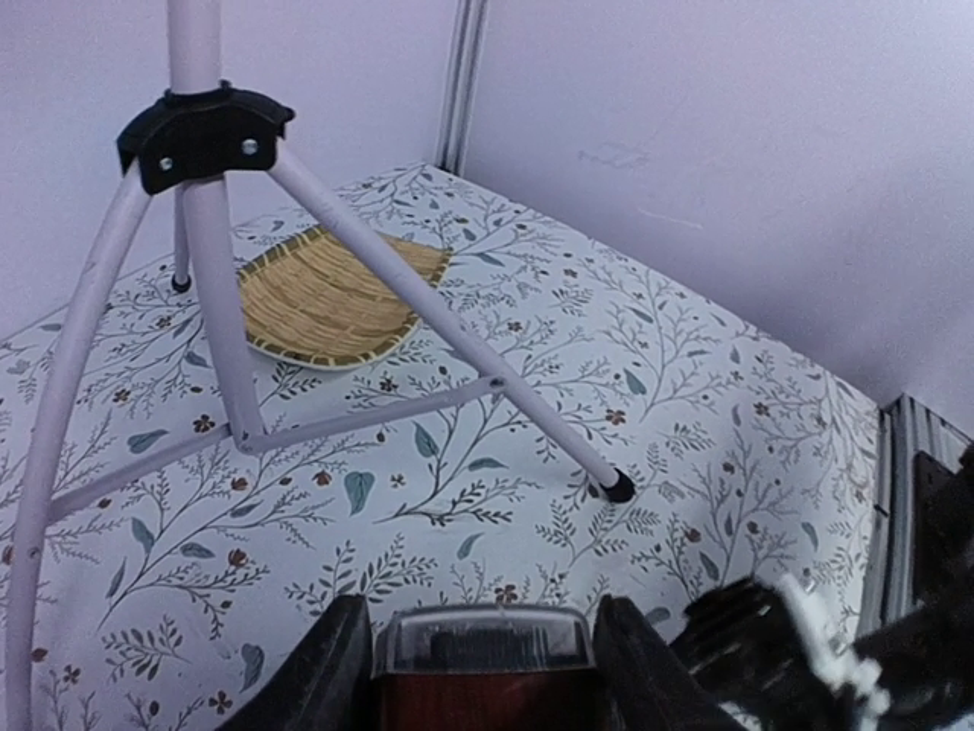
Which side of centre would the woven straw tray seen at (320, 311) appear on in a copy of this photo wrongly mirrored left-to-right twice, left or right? Left
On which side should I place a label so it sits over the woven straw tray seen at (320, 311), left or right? Left
